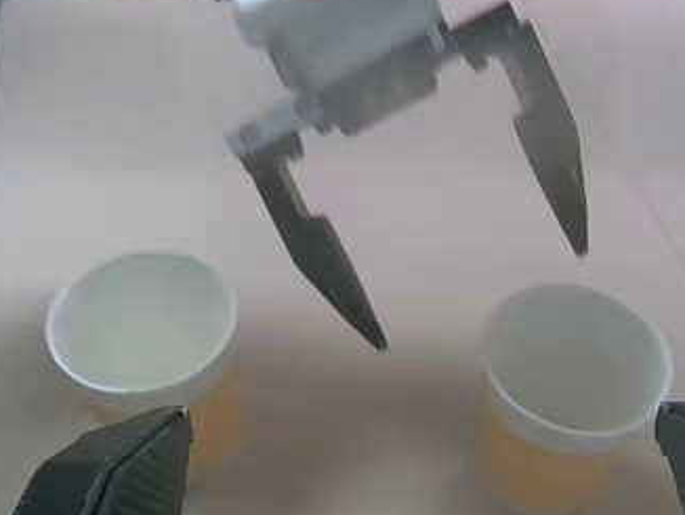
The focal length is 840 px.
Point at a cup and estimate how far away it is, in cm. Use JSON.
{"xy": [578, 371], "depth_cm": 34.0}
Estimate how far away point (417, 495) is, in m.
0.366
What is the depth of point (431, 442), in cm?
38.2
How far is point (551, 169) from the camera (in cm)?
26.5
